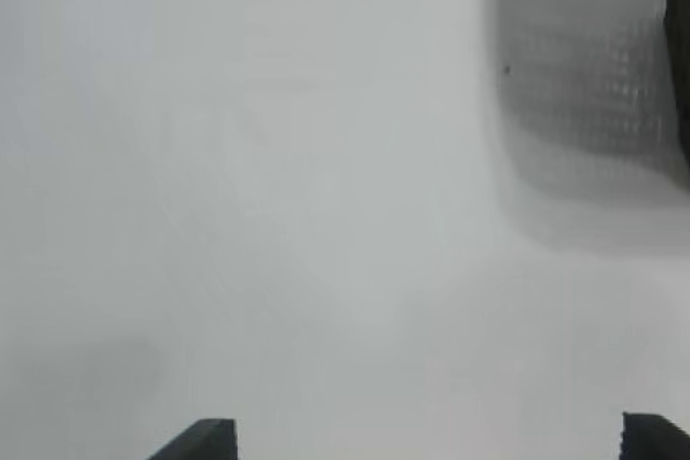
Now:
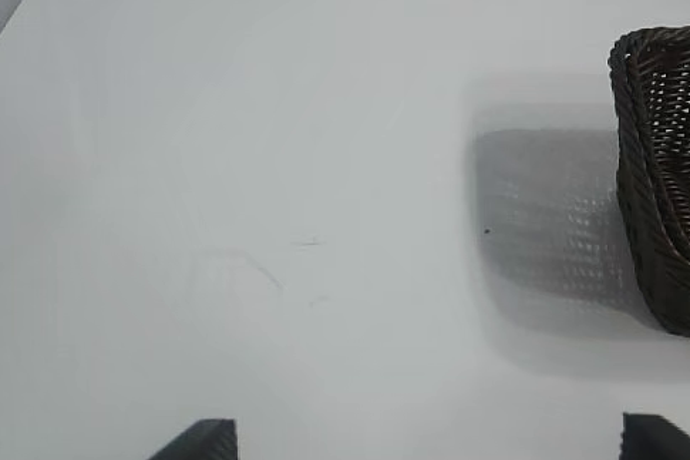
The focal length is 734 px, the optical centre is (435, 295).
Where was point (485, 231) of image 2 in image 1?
[505, 69]
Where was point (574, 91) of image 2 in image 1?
out of view
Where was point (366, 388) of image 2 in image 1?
[362, 258]
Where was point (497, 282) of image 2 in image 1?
[515, 133]
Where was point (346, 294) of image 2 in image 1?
[340, 144]
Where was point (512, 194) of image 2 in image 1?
[540, 19]
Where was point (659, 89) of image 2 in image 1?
out of view
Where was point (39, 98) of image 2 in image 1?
out of view
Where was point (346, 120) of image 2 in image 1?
out of view
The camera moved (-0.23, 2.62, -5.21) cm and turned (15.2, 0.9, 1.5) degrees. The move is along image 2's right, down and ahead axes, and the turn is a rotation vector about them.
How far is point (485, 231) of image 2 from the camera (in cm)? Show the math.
In image 1: (505, 69)
Lens distortion: small
Without the rotation = (505, 69) rotated by (-15.2, -0.9, -1.5) degrees = (487, 269)
Disparity in y = 269 - 231 = 38 px
Pixels from centre = 269 - 295 = -26 px
Depth = (focal length × move down - pixels from centre × move ahead) / disparity = (734 × 2.62 - (-26) × (-5.21)) / 38 = (1923.08 - 135.46) / 38 = 1787.62 / 38 = 47.0 cm
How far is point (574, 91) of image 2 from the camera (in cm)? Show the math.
In image 1: out of view, so can't triangulate
Depth ≈ 57.1 cm
